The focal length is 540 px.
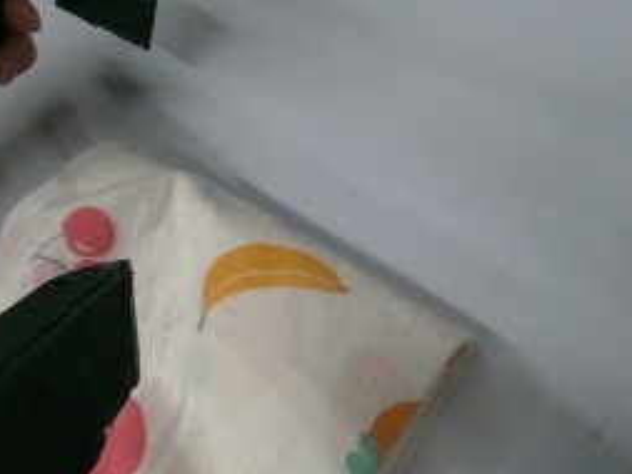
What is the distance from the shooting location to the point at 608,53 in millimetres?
157

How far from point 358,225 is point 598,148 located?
7.1 centimetres

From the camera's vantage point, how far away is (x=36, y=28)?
0.729 feet

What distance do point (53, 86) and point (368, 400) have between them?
0.829ft

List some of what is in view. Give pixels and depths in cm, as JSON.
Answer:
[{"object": "cloth", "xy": [246, 375], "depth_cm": 14.1}]

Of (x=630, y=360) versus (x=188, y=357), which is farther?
(x=188, y=357)

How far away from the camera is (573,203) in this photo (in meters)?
0.141

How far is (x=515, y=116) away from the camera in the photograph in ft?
0.525

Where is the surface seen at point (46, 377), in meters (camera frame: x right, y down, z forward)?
(-0.033, 0.017, 0.068)

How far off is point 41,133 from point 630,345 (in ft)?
0.882

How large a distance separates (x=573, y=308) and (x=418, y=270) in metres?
0.041

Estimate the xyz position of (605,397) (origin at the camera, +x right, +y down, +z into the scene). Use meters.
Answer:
(0.065, 0.036, 0.117)

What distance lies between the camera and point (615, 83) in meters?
0.151

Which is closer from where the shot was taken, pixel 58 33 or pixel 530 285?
pixel 530 285

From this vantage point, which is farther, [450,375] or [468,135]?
[468,135]

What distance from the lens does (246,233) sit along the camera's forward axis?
0.504ft

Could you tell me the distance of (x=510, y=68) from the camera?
169 mm

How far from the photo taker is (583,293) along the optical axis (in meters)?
0.130
